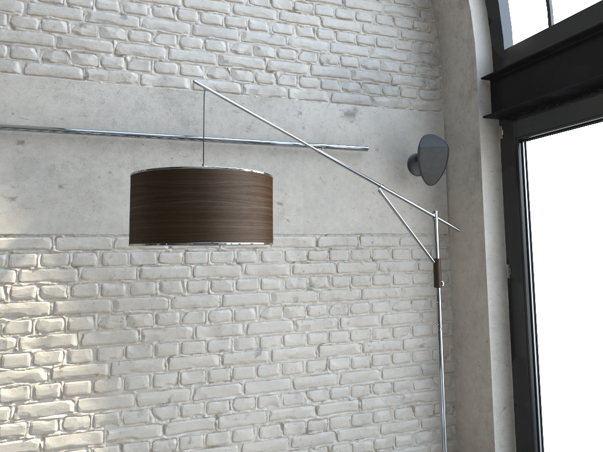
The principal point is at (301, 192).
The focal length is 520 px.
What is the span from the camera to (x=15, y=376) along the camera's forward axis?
7.92 ft

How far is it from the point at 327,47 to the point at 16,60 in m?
1.68

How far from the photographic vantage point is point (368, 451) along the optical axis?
2964mm

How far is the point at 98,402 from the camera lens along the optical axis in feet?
8.28

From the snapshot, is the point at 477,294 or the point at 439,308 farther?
the point at 477,294

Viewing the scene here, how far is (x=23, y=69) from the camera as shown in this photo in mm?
2568

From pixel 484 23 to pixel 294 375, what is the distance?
7.69 feet

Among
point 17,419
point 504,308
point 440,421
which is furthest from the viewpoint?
point 504,308

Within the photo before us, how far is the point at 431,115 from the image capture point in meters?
3.35

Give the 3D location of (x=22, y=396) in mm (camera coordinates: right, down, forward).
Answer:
(-1293, 950, 2416)

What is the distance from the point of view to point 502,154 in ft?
10.1

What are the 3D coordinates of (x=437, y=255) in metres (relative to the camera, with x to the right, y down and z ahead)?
(0.74, 0.34, 2.81)

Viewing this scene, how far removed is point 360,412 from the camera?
2.98m

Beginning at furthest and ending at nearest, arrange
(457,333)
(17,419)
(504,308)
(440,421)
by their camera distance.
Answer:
(457,333) → (504,308) → (440,421) → (17,419)

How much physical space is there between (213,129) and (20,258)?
3.73ft

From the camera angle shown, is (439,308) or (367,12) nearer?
(439,308)

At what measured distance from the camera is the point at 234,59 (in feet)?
9.63

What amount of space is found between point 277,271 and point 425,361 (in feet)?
3.59

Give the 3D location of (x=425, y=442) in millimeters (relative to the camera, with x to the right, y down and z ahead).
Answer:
(738, 1493, 3101)

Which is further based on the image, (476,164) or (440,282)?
(476,164)

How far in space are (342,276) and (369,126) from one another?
0.92 metres

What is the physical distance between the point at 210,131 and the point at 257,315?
3.39 ft

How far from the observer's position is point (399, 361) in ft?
10.1
